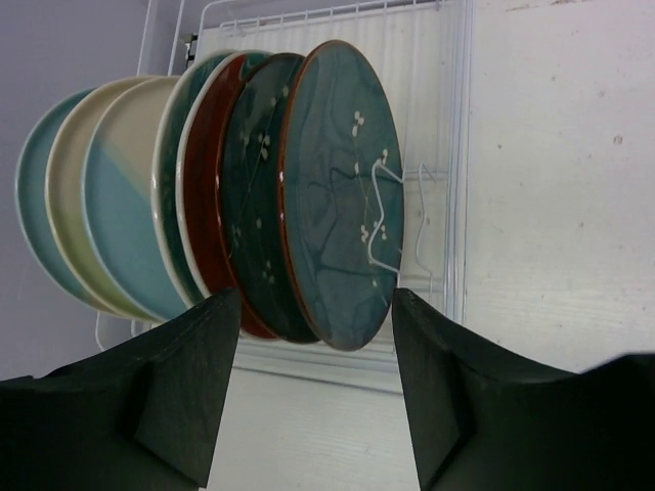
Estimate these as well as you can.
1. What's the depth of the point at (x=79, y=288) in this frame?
28.7 centimetres
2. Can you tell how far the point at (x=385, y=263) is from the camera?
34.1 centimetres
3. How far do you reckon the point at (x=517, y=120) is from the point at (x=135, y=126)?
33.3 centimetres
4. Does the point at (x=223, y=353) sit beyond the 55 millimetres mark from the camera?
yes
